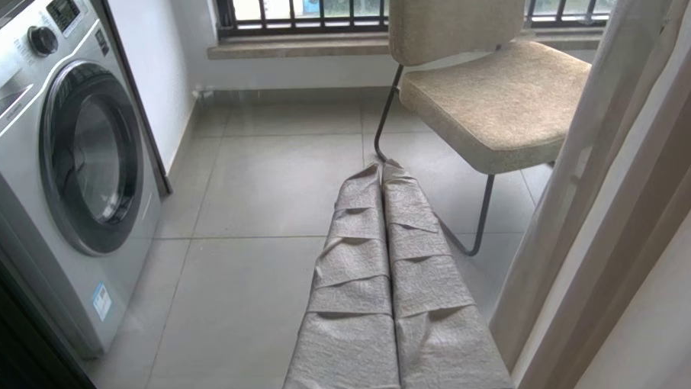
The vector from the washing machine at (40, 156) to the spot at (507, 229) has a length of 46 in.
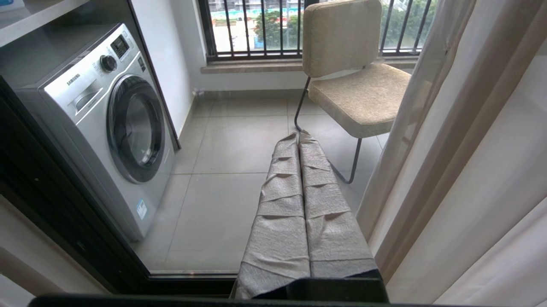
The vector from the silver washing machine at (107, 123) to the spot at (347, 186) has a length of 41 in.
